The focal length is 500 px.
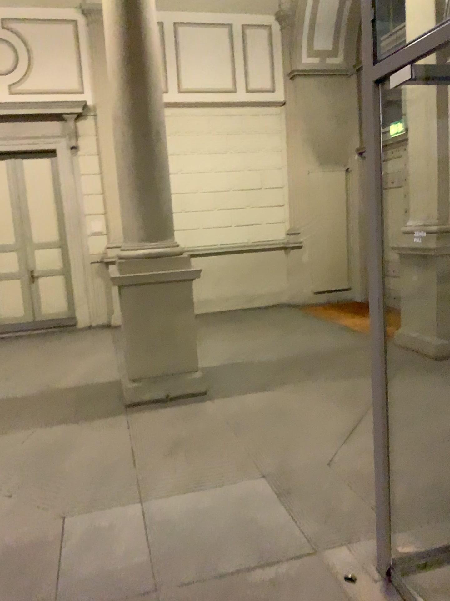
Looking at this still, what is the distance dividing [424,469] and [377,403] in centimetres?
145

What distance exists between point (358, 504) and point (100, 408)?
279 cm

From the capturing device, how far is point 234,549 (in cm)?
270

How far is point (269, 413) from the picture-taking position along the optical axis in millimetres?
4543

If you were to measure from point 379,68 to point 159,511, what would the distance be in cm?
272

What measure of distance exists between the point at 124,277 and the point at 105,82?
1.93 meters

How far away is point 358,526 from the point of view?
285 centimetres

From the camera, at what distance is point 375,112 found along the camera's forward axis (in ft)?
7.04

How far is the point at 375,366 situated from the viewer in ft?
7.38

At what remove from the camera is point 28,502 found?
3.33m

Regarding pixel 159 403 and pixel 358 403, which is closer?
pixel 358 403

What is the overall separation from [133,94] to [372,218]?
352 cm

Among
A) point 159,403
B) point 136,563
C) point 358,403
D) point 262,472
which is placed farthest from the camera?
point 159,403

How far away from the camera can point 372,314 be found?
7.21 feet

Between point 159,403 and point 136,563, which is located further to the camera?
point 159,403

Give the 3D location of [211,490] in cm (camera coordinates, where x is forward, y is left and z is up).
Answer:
(331, 9, -130)

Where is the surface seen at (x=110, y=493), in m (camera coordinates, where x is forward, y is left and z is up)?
(3.37, 0.77, -1.34)

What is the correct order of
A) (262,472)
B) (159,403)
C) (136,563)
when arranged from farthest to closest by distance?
(159,403) → (262,472) → (136,563)

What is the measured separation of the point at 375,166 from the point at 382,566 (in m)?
1.86

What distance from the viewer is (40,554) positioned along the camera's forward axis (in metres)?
2.78

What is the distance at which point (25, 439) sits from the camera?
4.34 m

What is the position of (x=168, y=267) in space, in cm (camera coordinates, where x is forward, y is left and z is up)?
(499, 55, 26)

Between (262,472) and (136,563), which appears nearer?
(136,563)
